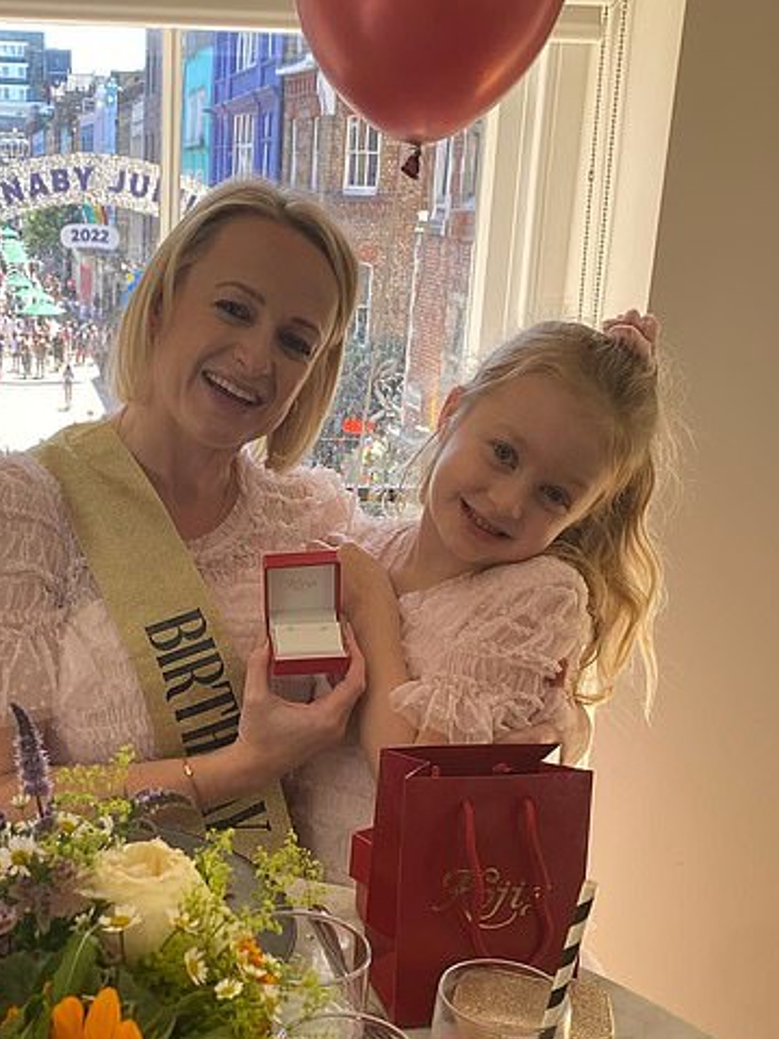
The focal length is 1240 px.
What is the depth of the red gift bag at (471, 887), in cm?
103.9
